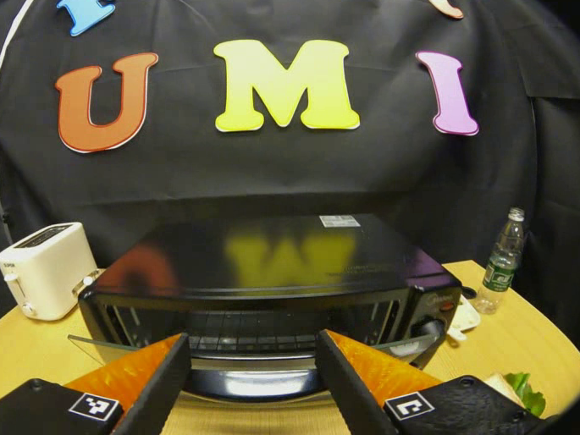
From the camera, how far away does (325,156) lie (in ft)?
1.92

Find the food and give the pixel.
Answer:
(527, 393)

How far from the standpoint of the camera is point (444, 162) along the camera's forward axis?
60.5cm

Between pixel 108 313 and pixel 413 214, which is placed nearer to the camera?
pixel 108 313

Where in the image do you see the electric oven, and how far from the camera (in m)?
[268, 276], 0.193 m

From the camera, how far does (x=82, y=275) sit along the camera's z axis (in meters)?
0.41

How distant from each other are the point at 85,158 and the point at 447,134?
90.8 centimetres

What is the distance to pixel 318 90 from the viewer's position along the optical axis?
1.869 feet

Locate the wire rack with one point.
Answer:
[243,339]

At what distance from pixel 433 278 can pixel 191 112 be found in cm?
57.6

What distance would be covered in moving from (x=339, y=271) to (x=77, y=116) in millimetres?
711

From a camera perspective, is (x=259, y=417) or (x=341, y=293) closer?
(x=341, y=293)

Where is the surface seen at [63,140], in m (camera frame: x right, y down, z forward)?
(-0.562, -0.236, 0.479)

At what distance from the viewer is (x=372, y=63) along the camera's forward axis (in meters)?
0.57

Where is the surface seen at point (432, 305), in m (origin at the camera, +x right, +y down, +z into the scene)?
(0.113, 0.074, 0.179)

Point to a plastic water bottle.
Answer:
[501, 259]

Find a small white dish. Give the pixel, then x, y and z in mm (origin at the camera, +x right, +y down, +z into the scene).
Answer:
(463, 316), at (280, 169, 335)

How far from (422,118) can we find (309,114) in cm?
29.1

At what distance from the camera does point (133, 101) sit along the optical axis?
503mm

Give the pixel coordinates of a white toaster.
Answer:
(46, 269)

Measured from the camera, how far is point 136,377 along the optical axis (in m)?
0.08

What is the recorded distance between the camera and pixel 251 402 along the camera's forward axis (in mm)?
147
